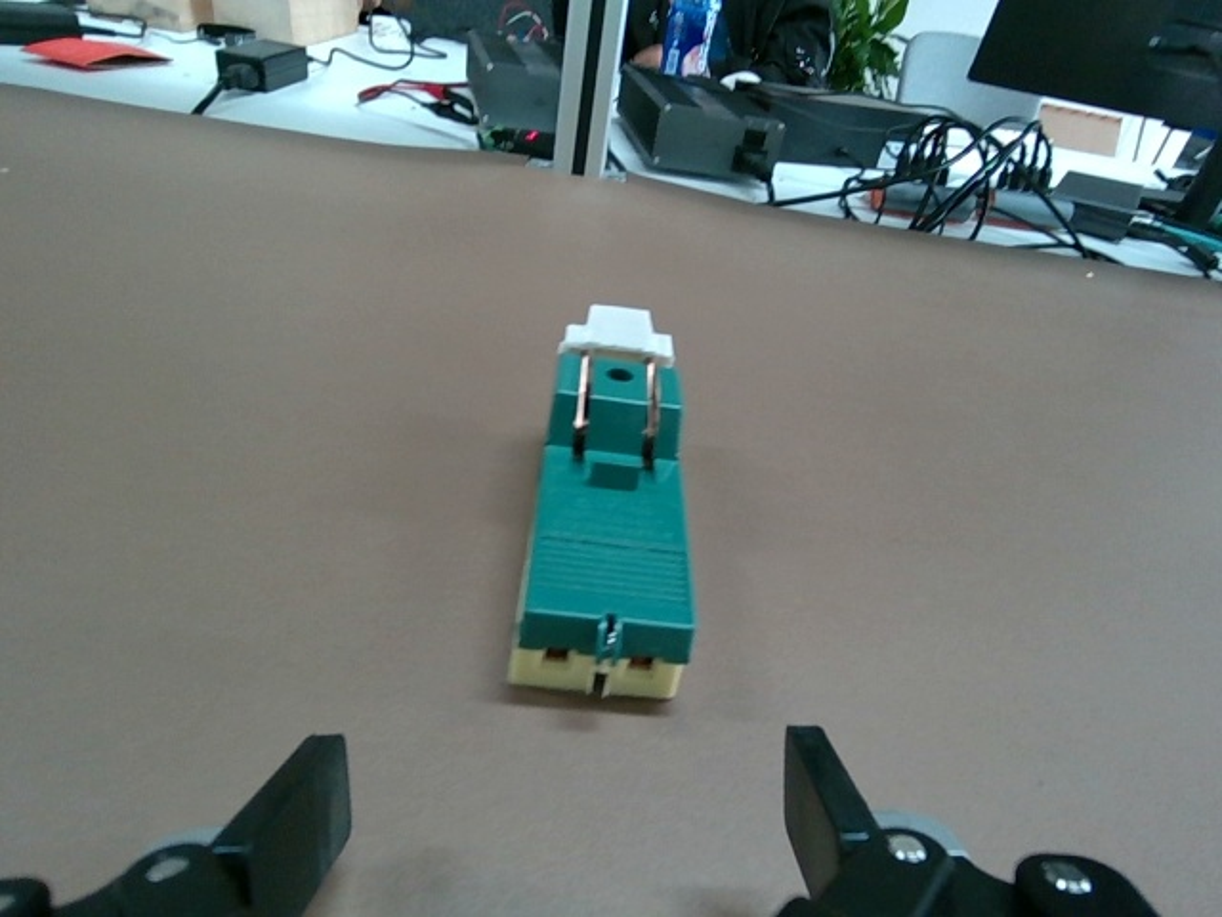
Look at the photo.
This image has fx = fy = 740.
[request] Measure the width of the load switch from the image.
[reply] 4.2 centimeters
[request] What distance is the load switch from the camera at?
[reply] 20.0 centimeters
